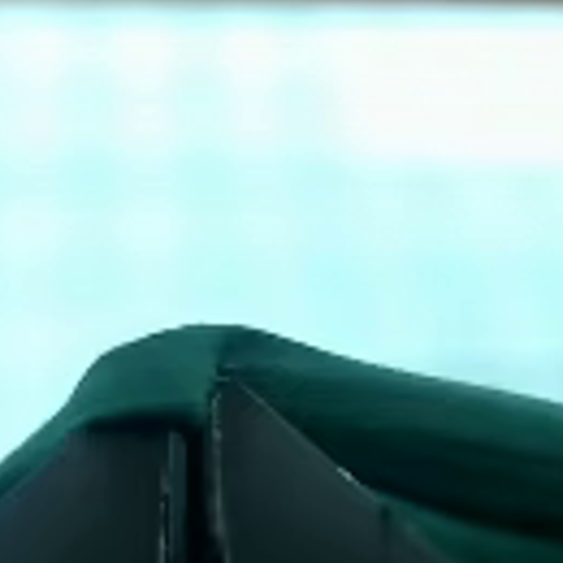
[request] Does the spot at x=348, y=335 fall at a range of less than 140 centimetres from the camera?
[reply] yes
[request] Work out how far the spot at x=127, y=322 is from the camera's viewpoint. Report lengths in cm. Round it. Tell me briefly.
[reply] Depth: 61 centimetres.
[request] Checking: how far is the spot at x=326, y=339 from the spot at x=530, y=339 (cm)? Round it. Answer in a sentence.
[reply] I get 13 centimetres.
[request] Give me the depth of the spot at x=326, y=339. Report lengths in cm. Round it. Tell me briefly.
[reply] Close to 63 centimetres.
